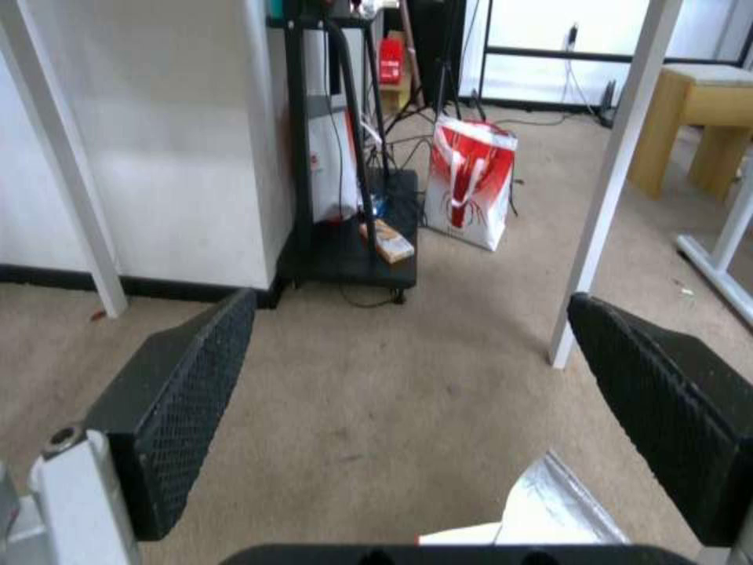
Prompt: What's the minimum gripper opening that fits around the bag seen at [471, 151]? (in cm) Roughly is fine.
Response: 28 cm

